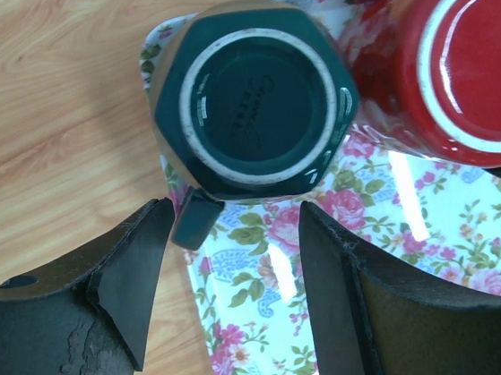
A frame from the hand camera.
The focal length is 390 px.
Keeping the gripper still, would the red mug seen at 474,50 need to go left to be in line with it? Answer yes or no.
Answer: Yes
would moving the gripper left put more distance between it and the dark handle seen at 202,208? Answer yes or no.
Answer: No
vertically in the picture, does the red mug seen at 474,50 go down or up to reach the dark handle?
Answer: down
